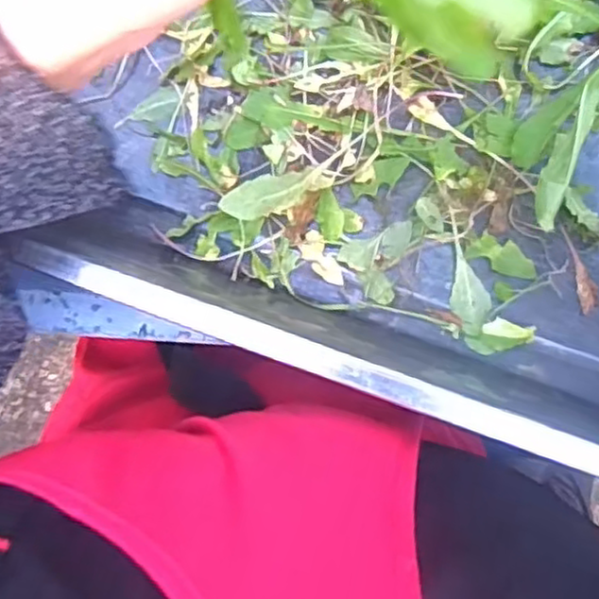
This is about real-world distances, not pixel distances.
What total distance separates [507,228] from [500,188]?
0.020 m

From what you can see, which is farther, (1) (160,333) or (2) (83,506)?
(1) (160,333)

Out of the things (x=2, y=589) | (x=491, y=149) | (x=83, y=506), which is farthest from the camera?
(x=491, y=149)

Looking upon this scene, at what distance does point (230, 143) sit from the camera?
0.345 m

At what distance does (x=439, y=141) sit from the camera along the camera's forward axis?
0.336m

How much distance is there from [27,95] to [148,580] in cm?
15.0

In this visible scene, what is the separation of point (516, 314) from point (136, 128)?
0.704ft

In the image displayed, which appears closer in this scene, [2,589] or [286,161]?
[2,589]

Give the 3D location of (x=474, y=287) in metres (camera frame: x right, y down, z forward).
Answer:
(0.086, -0.009, 0.329)

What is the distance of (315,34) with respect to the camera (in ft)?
1.129

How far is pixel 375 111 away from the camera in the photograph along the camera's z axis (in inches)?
13.16

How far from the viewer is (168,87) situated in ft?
1.152

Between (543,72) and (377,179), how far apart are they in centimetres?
10.8

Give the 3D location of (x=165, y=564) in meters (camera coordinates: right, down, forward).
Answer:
(-0.040, 0.077, 0.232)

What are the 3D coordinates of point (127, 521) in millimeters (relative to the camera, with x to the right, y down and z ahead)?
(-55, 68, 246)

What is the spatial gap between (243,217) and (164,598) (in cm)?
16.9

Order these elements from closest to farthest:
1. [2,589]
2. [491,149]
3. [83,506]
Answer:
[2,589]
[83,506]
[491,149]

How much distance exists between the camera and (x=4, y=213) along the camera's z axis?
0.803ft

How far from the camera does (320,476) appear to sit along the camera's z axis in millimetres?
283

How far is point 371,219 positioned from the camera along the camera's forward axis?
338 millimetres

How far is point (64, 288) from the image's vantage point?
35.0 cm

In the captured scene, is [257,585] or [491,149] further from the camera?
[491,149]

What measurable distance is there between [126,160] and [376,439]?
0.599ft
